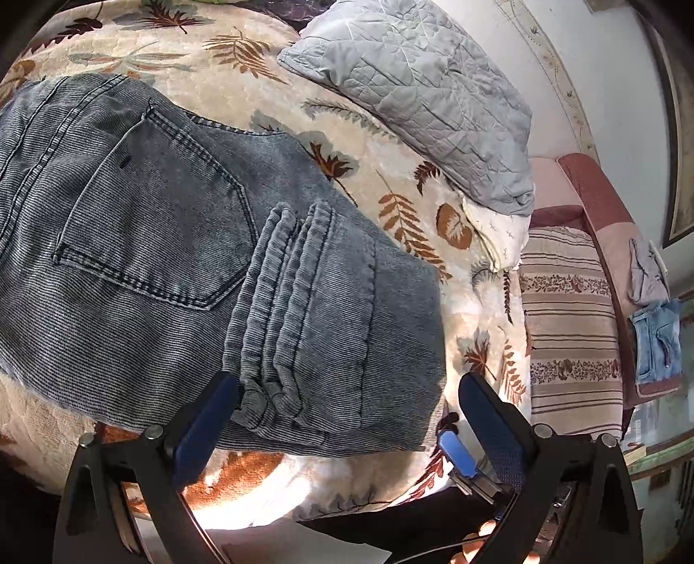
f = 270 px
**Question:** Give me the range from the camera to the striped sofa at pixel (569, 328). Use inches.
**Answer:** 21.6 in.

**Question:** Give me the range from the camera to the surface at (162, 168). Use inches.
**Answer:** 4.9 in.

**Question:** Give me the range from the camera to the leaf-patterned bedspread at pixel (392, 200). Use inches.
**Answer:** 14.4 in.

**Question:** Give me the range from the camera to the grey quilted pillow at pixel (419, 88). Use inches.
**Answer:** 14.9 in.

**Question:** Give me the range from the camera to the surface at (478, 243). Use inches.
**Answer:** 21.9 in.

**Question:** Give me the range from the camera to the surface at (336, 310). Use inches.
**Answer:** 7.7 in.

